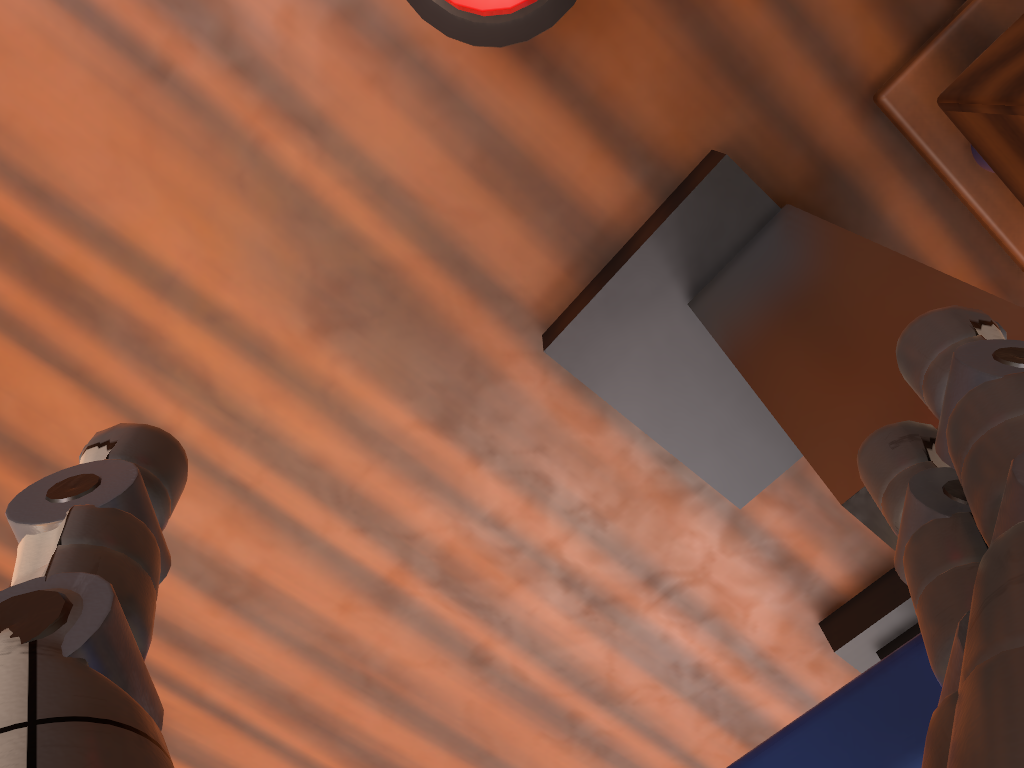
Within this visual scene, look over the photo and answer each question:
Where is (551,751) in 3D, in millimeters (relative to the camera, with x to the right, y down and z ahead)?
(26, 239, 439)

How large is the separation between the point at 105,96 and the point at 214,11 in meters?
0.060

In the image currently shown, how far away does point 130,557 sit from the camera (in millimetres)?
96

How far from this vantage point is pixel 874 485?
0.401ft

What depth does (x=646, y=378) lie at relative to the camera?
0.307m

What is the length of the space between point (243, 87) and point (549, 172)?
0.132 m

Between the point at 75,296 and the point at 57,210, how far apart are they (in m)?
0.040

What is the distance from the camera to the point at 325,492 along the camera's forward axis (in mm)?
360

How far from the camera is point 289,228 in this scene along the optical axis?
11.93 inches

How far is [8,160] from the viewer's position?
292mm

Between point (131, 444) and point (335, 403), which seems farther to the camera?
point (335, 403)

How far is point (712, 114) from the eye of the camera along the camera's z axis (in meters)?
0.282

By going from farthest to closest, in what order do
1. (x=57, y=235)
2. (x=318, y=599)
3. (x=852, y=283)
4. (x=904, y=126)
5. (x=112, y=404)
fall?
(x=318, y=599), (x=112, y=404), (x=57, y=235), (x=904, y=126), (x=852, y=283)

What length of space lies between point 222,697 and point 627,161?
1.295 feet

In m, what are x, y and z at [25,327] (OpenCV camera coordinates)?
(-0.233, -0.027, 0.324)

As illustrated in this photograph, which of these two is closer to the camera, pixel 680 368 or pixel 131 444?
pixel 131 444

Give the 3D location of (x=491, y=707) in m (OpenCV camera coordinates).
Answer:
(-0.013, 0.203, 0.423)

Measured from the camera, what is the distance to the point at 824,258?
0.739 feet

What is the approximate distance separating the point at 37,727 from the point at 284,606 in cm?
35.5

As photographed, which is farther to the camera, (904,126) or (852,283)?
(904,126)

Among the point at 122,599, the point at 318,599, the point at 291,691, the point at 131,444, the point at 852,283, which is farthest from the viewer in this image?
the point at 291,691

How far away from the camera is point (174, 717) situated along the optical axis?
430mm

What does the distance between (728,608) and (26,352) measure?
15.52 inches
